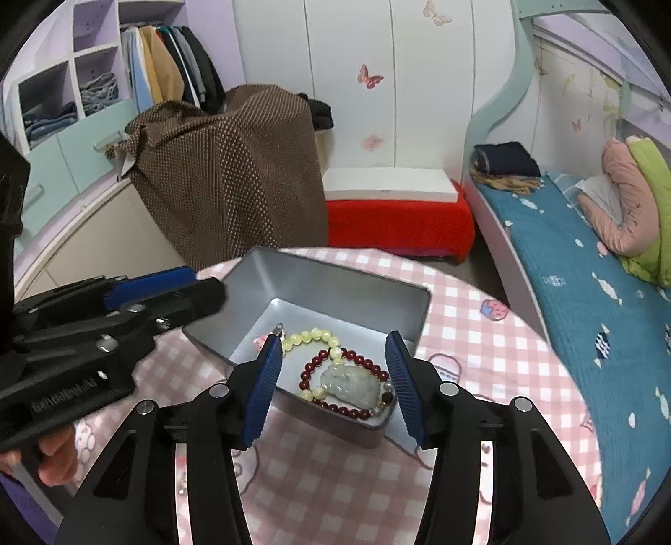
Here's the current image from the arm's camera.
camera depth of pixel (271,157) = 0.698 meters
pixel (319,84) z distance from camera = 1.020 meters
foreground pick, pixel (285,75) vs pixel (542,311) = pixel (542,311)
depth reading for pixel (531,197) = 0.888 meters
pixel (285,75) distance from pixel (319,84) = 0.184 meters
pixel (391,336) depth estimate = 0.114 meters
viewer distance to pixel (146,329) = 0.081 meters
